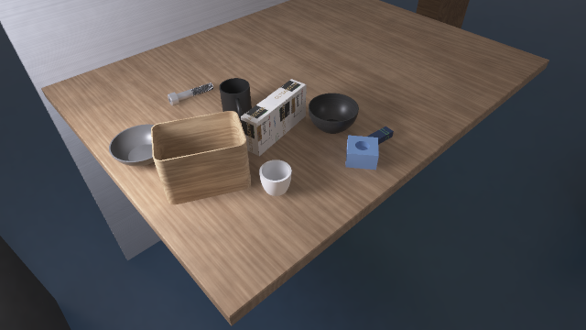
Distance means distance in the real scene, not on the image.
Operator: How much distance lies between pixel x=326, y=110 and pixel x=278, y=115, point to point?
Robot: 14 centimeters
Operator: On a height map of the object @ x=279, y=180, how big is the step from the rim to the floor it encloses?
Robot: 4 centimeters
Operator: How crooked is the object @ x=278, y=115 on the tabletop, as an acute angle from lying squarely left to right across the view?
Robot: 54 deg
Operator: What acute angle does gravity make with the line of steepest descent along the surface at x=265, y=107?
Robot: 89 deg
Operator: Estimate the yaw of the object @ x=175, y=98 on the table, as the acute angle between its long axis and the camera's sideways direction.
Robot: 34 deg
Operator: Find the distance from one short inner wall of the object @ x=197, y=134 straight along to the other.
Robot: 16 centimeters
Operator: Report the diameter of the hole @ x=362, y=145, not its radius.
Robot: 3 centimeters
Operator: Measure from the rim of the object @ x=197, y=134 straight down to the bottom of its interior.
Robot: 11 centimeters
